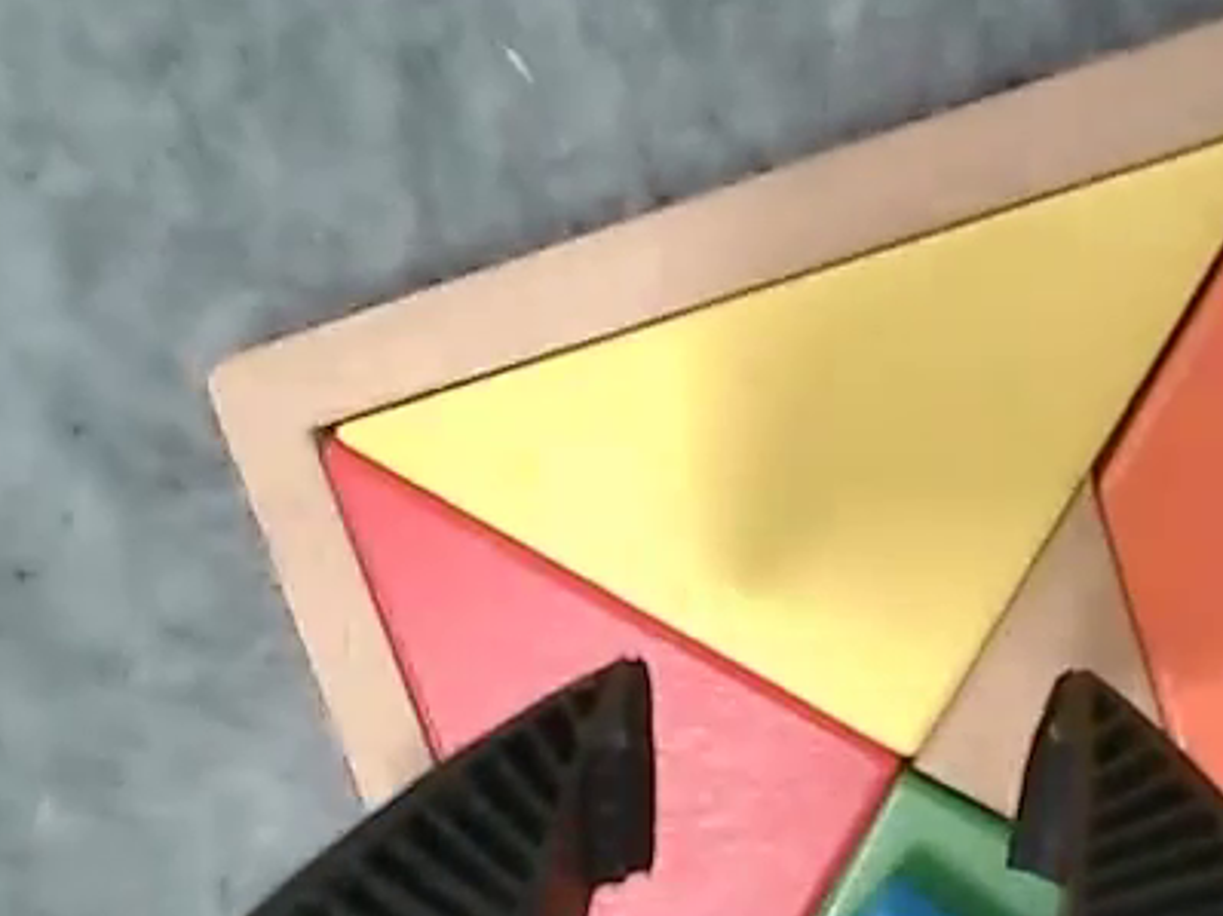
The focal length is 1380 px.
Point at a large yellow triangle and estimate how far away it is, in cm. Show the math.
Position in the image: (819, 467)
Endpoints: (808, 277), (944, 700)
Span in the image = √((944 − 808)² + (700 − 277)²) = 444 px
Actual span ≈ 4.4 cm
Distance from the camera = focal length × actual span ÷ span in the image = 1380 × 4.4 ÷ 444 = 13.7 cm
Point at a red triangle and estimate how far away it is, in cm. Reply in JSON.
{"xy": [767, 788], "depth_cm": 14.2}
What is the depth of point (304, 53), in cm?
14.6
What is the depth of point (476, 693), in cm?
14.7
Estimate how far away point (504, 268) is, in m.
0.137
